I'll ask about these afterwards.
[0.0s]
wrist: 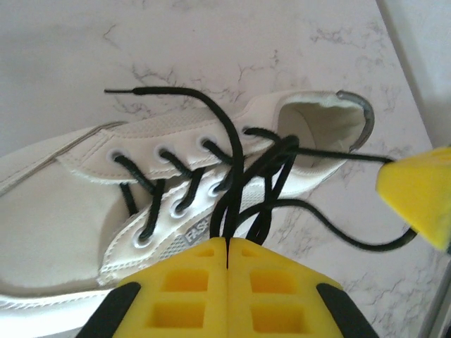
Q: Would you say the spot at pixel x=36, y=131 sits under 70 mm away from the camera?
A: no
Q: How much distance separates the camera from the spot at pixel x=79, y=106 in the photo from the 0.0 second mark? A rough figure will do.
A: roughly 160 mm
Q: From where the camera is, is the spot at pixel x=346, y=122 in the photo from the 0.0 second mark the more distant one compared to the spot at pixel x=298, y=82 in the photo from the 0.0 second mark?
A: no
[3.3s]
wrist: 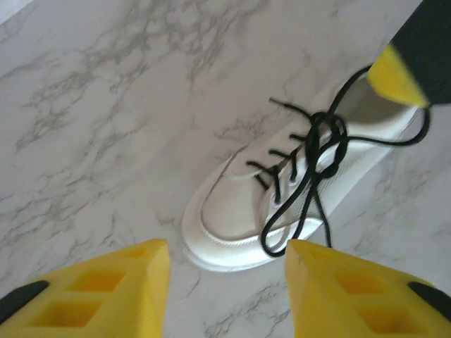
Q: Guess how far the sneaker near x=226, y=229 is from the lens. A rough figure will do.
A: roughly 199 mm
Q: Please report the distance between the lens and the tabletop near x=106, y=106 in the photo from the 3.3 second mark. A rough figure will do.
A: roughly 305 mm
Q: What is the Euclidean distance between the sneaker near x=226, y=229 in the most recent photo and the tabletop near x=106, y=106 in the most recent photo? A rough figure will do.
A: roughly 203 mm
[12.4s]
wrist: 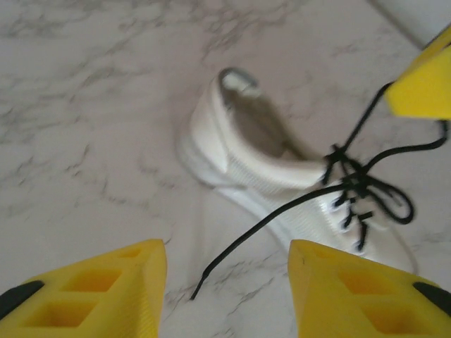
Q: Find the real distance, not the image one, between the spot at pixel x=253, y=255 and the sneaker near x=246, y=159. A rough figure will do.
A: roughly 87 mm
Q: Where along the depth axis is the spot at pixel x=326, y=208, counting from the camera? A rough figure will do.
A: roughly 187 mm
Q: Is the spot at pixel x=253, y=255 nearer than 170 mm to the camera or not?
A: no
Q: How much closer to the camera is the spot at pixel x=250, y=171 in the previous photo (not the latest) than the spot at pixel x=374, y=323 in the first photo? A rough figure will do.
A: 71 mm
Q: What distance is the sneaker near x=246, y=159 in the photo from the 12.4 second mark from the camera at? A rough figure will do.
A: roughly 190 mm
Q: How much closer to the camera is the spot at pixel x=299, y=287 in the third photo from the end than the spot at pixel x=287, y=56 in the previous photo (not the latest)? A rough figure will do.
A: 252 mm
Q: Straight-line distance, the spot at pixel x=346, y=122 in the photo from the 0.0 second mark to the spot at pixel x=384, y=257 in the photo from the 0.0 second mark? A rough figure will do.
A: roughly 214 mm
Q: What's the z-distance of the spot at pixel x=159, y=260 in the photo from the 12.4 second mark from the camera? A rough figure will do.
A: roughly 86 mm
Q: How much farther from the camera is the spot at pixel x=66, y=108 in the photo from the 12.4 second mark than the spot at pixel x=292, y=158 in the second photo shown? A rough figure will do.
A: 30 mm
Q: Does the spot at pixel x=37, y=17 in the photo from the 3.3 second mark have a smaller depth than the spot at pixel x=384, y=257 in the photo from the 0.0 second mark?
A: no
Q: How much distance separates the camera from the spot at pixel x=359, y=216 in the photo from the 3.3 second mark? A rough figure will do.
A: roughly 248 mm
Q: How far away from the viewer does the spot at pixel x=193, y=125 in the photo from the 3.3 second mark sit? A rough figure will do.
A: roughly 290 mm
